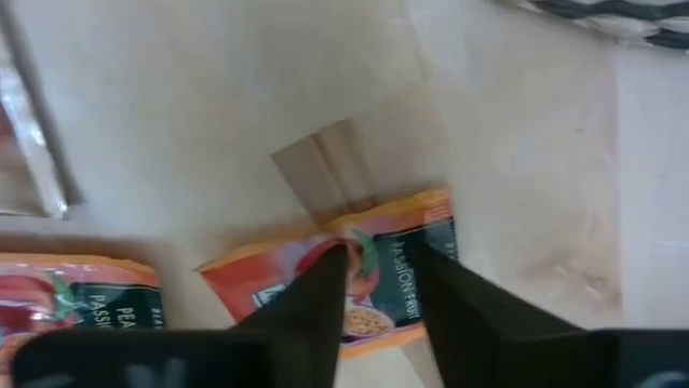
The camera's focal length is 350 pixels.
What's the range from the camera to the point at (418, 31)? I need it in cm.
~7.1 centimeters

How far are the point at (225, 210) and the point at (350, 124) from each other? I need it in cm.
~3.7 centimeters

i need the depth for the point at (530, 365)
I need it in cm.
~4.9 centimeters

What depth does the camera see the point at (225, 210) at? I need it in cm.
~8.6 centimeters

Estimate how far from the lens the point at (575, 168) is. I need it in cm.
~9.3 centimeters

